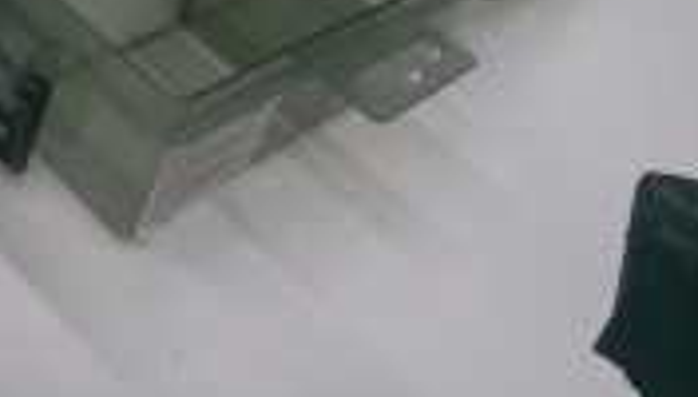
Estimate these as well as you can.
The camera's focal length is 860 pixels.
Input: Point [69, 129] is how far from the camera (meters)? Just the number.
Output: 0.162
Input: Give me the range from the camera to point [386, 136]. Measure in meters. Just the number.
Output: 0.231
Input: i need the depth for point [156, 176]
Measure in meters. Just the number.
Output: 0.155
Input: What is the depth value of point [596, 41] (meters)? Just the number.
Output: 0.311
